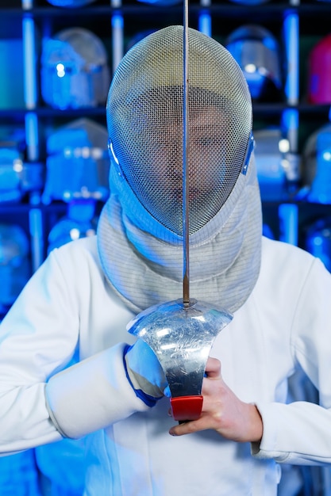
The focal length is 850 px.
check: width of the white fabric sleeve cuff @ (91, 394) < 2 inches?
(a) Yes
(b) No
(b) No
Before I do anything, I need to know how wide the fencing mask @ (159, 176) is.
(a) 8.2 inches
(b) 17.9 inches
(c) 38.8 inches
(a) 8.2 inches
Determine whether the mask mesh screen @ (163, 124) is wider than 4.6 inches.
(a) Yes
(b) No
(a) Yes
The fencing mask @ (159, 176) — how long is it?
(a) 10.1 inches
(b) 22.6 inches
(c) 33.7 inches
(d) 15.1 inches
(d) 15.1 inches
